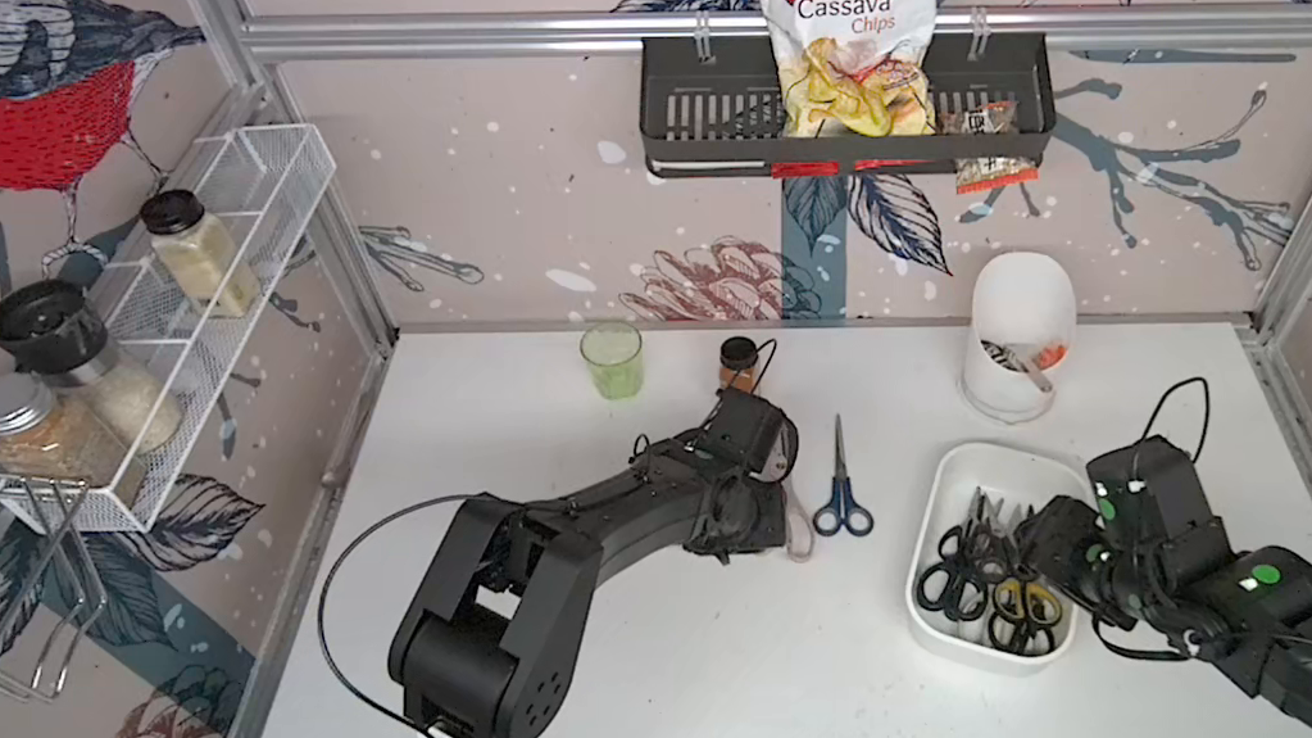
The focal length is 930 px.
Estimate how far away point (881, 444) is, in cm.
110.0
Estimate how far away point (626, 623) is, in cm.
96.7
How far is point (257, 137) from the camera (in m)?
0.924
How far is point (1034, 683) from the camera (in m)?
0.915
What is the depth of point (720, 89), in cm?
96.4
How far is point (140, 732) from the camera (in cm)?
82.2
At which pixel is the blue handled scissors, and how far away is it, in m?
(843, 512), 1.040 m
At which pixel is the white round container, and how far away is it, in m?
(1026, 299), 1.074 m
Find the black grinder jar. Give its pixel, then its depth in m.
(122, 392), 0.681 m
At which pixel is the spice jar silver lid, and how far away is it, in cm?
(89, 453), 63.5 cm
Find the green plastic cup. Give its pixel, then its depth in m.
(614, 353), 1.134 m
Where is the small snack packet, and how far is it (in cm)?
(970, 173), 90.9 cm
